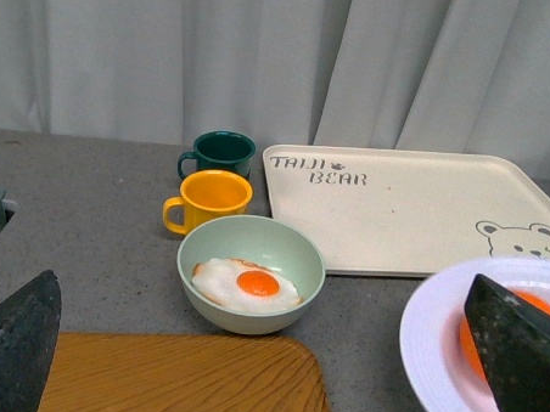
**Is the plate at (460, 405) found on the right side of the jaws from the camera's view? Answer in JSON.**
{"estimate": true}

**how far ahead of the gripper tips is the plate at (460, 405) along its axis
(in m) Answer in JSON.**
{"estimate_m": 0.142}

